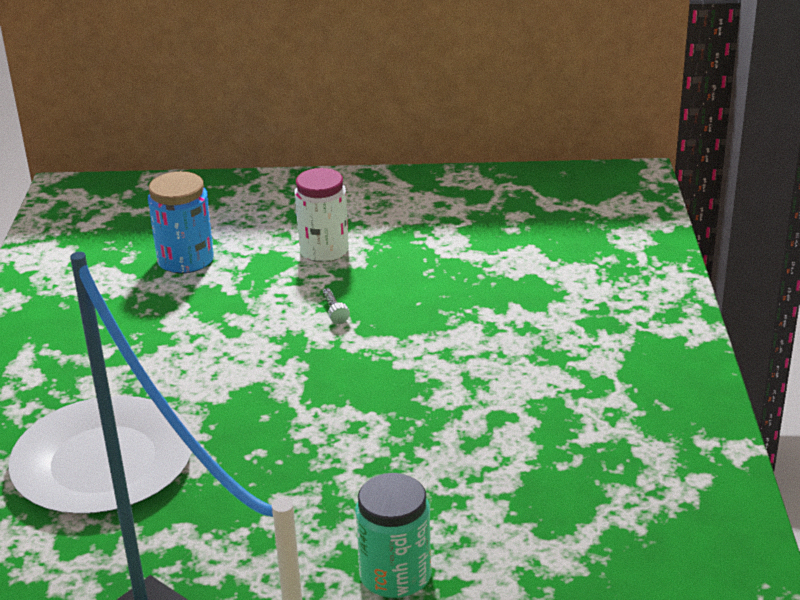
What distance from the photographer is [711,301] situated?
1960 millimetres

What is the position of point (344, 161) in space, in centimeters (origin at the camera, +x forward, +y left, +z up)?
(233.0, 9.3, 23.1)

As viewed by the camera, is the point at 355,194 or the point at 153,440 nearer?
the point at 153,440

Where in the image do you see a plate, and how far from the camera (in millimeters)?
(78, 459), 1706 millimeters

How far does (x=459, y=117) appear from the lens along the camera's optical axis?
2284 millimetres

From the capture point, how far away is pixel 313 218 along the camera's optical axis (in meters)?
2.031

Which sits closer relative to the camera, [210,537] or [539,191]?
[210,537]

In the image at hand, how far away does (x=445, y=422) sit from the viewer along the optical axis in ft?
5.744

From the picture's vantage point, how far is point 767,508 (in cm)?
160.1

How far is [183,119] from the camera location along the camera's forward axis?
7.512 feet

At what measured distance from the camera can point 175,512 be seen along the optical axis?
162.6 cm

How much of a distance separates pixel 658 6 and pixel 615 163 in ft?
0.891

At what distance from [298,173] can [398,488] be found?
0.952 meters

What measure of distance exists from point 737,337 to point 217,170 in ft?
3.360

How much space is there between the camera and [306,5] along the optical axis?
2.180 metres

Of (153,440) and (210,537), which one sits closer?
(210,537)

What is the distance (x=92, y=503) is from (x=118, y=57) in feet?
2.868

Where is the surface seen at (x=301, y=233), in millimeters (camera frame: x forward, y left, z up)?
(2062, 145, 98)
